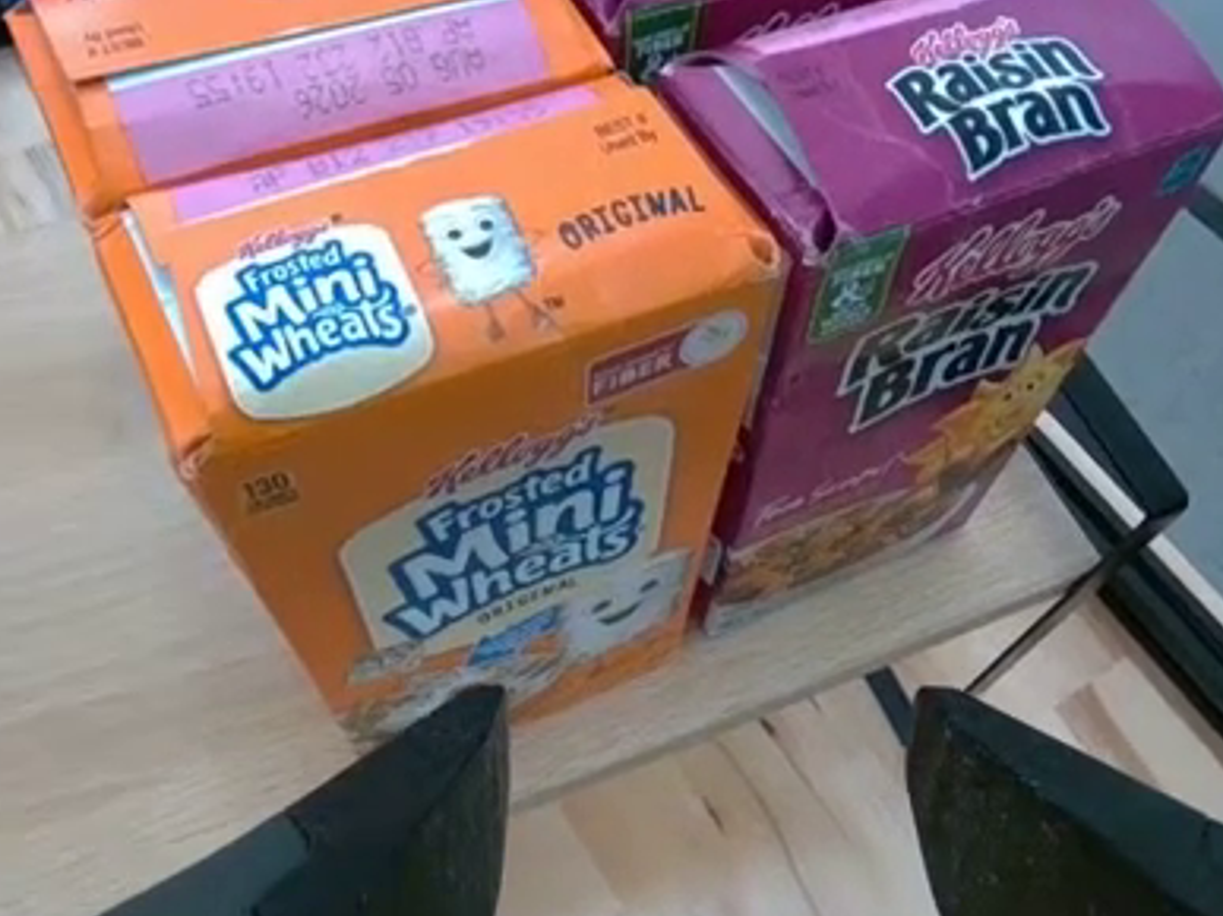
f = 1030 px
Looking at this photo, is the orange box at (450, 333) or the raisin bran box at (968, 137) farther from where the picture was taken? raisin bran box
Could you tell me whether the orange box at (450, 333) would fit into a gap 20 centimeters wide? Answer yes or no. yes
